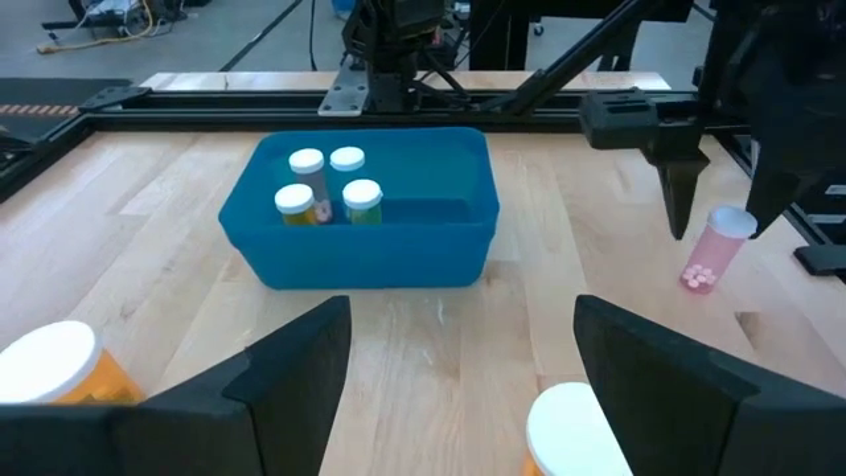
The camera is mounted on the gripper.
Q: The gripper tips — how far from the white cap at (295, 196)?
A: 0.219 metres
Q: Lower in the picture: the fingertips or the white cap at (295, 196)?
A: the fingertips
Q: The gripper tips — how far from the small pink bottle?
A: 0.244 metres
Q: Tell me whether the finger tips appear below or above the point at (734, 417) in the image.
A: above
